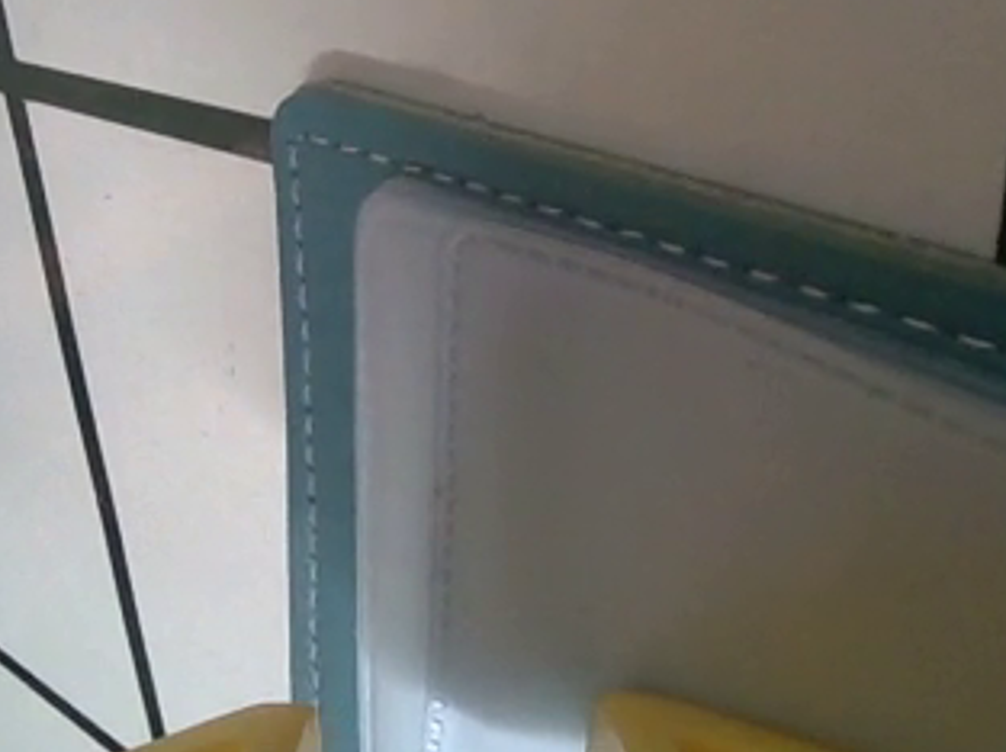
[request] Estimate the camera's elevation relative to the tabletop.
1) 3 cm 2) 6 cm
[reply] 2)
